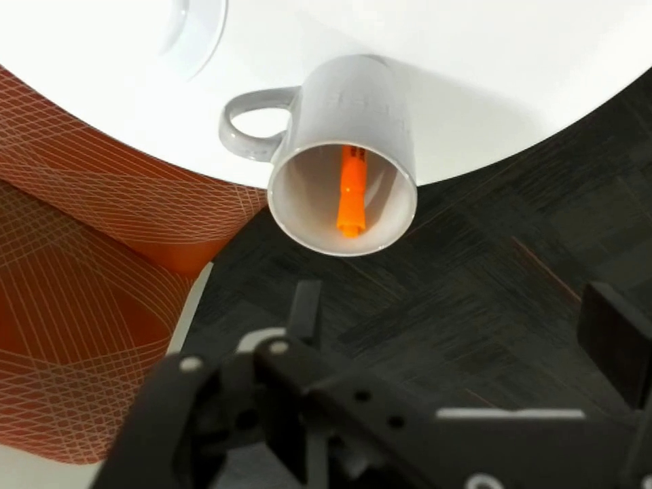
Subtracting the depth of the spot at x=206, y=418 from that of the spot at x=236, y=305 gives 163.6cm.
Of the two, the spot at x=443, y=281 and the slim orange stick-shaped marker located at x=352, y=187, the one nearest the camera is the slim orange stick-shaped marker located at x=352, y=187.
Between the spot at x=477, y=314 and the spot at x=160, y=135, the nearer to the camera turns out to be the spot at x=160, y=135.
